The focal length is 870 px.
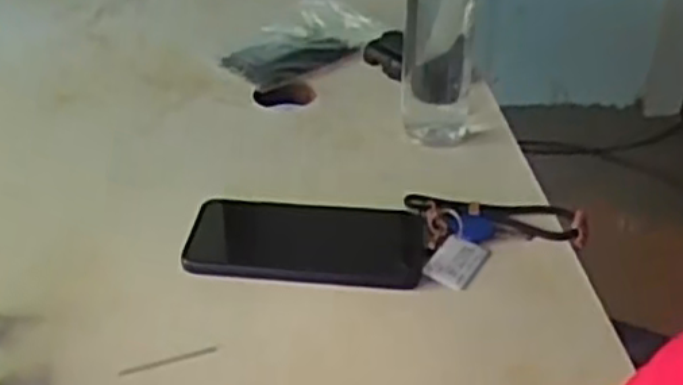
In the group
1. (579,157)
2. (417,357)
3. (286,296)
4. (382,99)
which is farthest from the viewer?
(579,157)

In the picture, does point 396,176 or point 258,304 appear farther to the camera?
point 396,176

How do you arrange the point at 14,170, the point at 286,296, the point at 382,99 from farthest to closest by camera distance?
the point at 382,99
the point at 14,170
the point at 286,296

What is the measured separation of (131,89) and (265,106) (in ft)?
0.486

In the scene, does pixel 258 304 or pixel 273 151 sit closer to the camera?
pixel 258 304

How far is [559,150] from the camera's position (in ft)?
7.689

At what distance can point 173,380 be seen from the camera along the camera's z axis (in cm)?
52.6

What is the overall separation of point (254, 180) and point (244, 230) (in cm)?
13.4

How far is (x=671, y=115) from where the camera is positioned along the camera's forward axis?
2.330 m

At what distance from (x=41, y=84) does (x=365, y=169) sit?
31.1cm

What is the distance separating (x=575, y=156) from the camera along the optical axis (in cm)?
230.7

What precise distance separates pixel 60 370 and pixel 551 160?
1.973 m

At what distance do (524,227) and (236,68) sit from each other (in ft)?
1.162

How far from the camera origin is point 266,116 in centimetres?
80.2

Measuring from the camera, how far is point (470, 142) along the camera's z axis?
2.495 feet

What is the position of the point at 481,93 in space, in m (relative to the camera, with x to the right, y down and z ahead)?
(0.128, -0.091, 0.810)

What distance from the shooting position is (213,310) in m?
0.585

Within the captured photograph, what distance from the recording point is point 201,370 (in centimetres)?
53.4

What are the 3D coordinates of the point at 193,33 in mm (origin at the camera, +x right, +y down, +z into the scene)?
(-159, -172, 935)

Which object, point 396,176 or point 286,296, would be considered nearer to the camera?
point 286,296

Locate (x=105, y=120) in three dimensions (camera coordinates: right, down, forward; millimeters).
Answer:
(-219, -67, 802)

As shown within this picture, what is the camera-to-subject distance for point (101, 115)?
79.9 centimetres

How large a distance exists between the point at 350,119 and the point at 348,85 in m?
0.058
